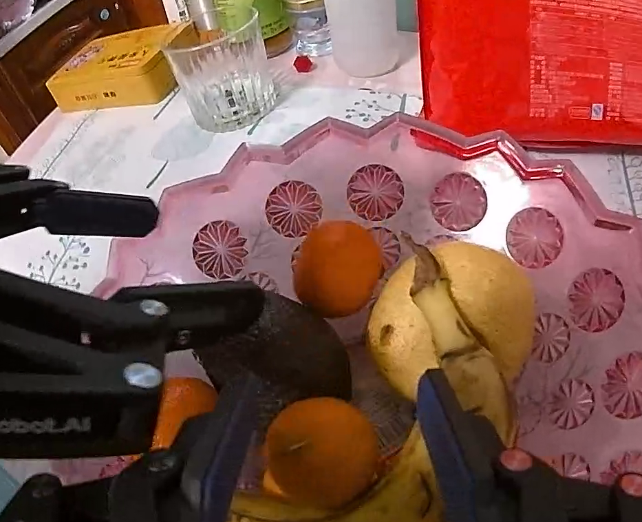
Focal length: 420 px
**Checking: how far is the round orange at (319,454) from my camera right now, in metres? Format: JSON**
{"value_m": 0.123}

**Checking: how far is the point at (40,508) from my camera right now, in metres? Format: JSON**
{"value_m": 0.059}

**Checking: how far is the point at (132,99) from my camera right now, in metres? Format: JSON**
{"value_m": 0.389}

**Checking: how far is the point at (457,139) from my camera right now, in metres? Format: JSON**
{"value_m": 0.194}

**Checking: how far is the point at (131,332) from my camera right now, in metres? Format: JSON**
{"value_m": 0.092}

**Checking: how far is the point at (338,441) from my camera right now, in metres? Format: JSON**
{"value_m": 0.125}

